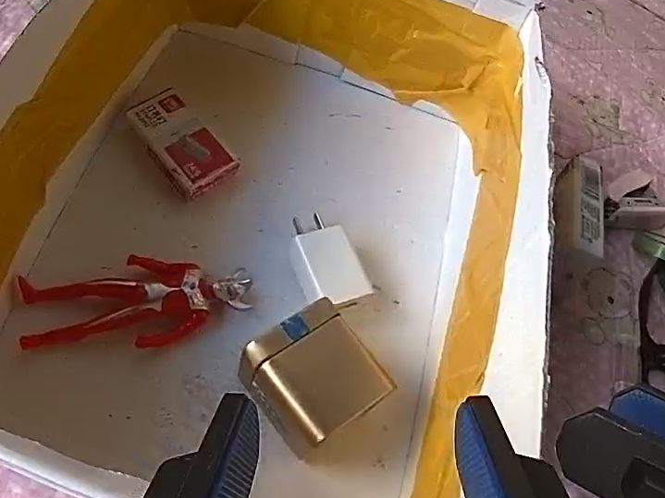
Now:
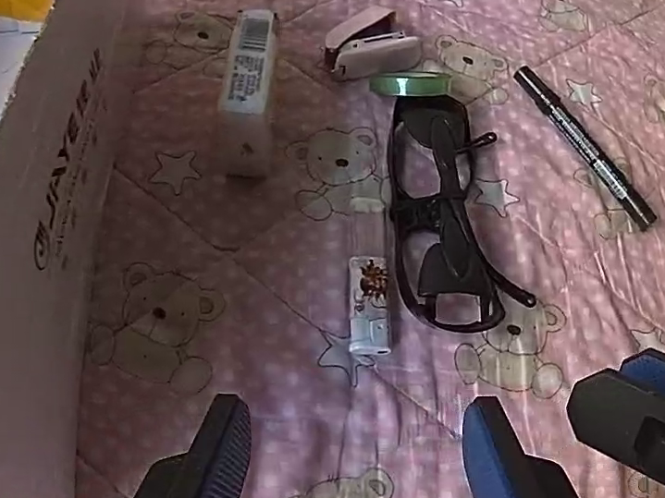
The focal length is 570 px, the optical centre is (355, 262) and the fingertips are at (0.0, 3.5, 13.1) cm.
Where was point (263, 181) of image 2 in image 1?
[560, 302]
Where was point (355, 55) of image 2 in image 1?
[629, 212]
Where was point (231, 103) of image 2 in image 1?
[582, 242]
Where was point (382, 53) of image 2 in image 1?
[646, 214]
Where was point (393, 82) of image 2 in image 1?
[655, 245]
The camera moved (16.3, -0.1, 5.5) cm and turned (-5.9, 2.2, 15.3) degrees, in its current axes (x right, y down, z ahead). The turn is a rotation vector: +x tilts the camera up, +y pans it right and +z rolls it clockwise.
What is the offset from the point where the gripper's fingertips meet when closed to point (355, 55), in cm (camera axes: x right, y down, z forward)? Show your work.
Match in image 1: (629, 212)
Lens distortion: too large to triangulate
Estimated depth ≈ 32.5 cm
Right of the camera ≈ 0.0 cm
Down from the camera ≈ -12.4 cm
From the fingertips = (right, down, depth) - fingertips = (0.0, -12.4, 32.5) - (0.0, 3.5, 13.1) = (0.0, -15.9, 19.4) cm
Between the fingers? no
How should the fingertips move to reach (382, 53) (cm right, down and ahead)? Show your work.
Match in image 1: (646, 214)
Lens distortion: too large to triangulate
Estimated depth ≈ 33.0 cm
Right of the camera ≈ 1.6 cm
Down from the camera ≈ -12.8 cm
From the fingertips = (right, down, depth) - fingertips = (1.6, -12.8, 33.0) - (0.0, 3.5, 13.1) = (1.6, -16.3, 19.9) cm
Between the fingers? no
